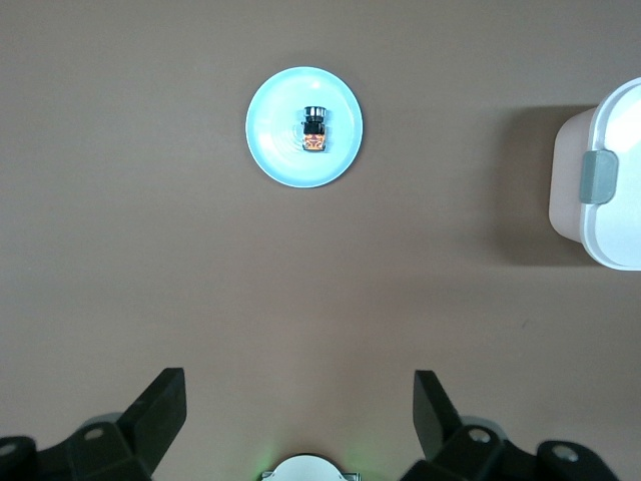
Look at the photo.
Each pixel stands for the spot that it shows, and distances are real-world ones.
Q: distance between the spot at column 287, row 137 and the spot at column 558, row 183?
Around 42.5 centimeters.
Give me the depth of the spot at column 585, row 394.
It's roughly 68.4 centimeters from the lens.
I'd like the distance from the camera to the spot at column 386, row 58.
That's 60.6 centimeters.
